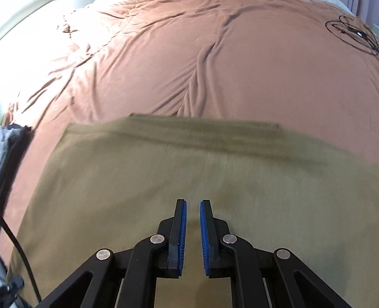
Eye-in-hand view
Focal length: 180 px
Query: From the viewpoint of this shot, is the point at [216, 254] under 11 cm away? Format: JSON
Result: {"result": true}
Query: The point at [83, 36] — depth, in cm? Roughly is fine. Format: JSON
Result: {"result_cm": 50}
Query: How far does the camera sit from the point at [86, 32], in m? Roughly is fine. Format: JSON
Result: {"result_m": 0.51}
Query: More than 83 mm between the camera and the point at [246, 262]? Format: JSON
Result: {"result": false}
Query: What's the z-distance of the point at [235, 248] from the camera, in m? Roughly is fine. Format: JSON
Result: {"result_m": 0.07}
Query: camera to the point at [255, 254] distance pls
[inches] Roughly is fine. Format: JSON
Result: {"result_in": 3}
